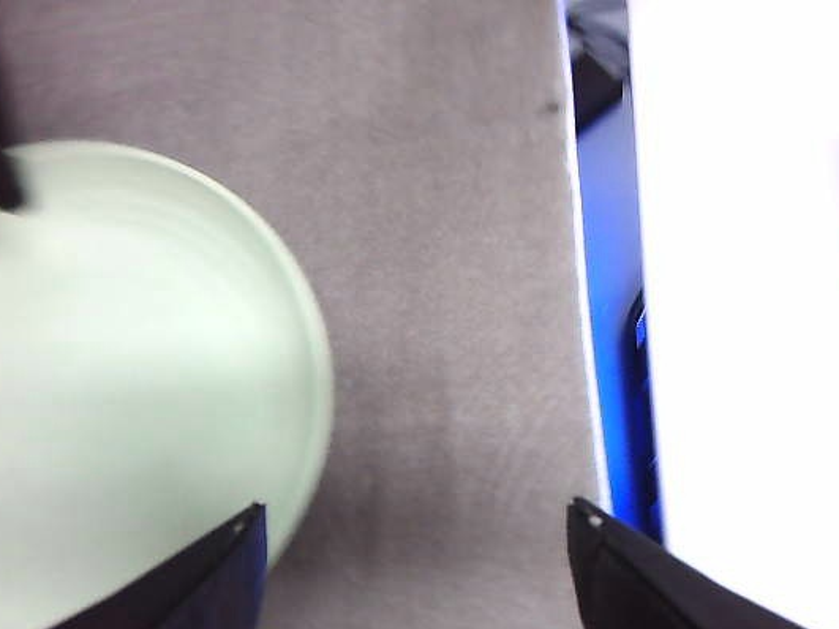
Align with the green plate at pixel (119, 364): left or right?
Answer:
left
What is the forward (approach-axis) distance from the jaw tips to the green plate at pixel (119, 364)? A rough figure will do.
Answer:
6 inches
